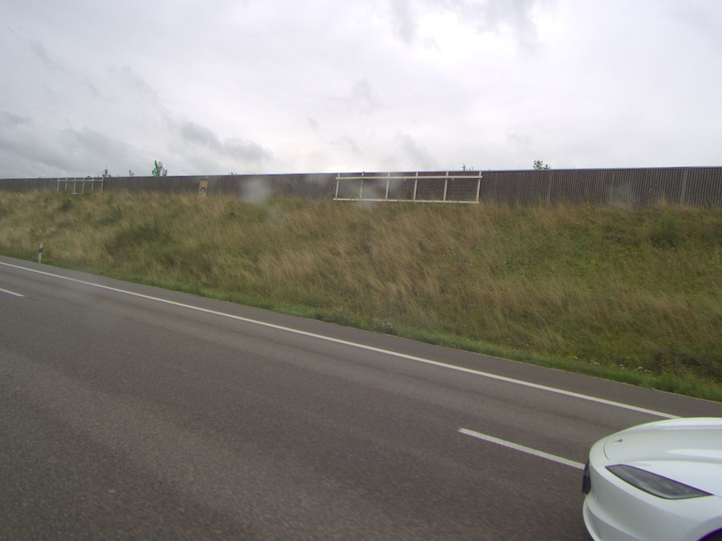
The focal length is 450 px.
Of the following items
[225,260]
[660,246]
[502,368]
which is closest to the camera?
[502,368]

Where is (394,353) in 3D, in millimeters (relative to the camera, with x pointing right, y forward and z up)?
(747, 9876, -1785)

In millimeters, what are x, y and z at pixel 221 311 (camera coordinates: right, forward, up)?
(-4223, 13789, -1213)

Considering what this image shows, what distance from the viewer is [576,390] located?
8.10 metres

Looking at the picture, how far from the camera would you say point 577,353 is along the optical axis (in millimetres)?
13561

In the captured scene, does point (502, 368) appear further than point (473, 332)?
No

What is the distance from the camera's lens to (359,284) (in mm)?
20103

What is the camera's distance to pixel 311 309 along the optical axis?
754 inches

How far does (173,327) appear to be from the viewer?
966 centimetres

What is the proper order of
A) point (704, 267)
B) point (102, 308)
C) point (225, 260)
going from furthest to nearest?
1. point (225, 260)
2. point (704, 267)
3. point (102, 308)

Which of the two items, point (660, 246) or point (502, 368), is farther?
point (660, 246)

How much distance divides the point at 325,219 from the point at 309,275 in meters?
6.67

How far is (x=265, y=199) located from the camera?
111ft

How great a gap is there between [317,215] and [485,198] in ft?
33.8

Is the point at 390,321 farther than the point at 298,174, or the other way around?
the point at 298,174

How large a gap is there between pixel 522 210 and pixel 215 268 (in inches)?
648

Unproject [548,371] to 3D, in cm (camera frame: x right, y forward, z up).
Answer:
(444, 1024, -229)

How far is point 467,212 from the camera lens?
23903mm

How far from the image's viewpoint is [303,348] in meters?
8.96

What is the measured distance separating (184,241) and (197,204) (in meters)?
7.59

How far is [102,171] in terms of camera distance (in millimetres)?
53471

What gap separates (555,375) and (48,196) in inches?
2357

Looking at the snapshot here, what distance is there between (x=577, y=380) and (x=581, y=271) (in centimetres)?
970
